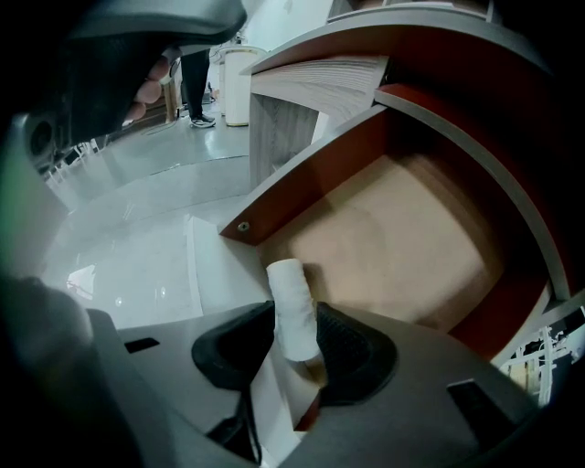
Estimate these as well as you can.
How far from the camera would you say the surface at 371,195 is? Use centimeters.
12 cm

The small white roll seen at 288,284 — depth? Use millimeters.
103 mm

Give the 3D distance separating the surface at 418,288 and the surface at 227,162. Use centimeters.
88 cm

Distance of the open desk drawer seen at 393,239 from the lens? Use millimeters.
104 mm

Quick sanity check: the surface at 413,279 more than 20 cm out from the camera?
no

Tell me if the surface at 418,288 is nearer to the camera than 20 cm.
yes

